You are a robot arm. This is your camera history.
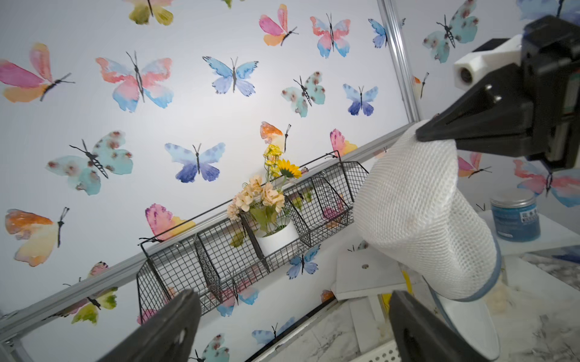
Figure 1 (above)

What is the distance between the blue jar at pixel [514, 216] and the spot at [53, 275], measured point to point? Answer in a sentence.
I get 37.2 inches.

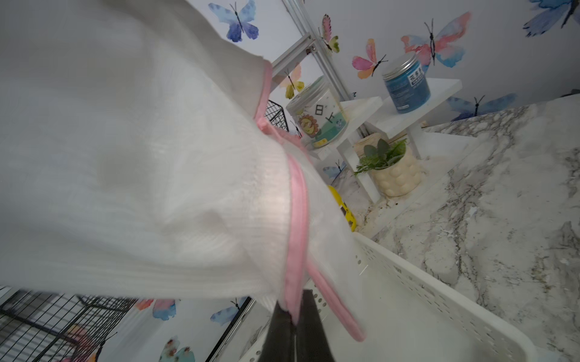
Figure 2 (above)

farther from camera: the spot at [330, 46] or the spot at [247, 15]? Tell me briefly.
The spot at [330, 46].

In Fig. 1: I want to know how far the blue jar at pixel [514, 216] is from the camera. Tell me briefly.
15.6 inches, roughly.

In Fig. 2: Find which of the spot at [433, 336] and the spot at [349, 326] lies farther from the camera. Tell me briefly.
The spot at [433, 336], by depth.

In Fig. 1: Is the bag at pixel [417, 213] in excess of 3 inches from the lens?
yes

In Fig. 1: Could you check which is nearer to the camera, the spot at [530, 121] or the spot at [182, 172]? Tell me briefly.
the spot at [530, 121]

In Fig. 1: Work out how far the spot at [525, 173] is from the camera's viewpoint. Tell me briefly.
Looks like 22.0 inches.

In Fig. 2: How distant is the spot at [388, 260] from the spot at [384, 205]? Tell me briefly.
7.2 inches

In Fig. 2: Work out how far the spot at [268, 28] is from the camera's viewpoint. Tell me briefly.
Depth: 24.3 inches.

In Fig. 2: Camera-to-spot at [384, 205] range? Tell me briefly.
18.8 inches or so.

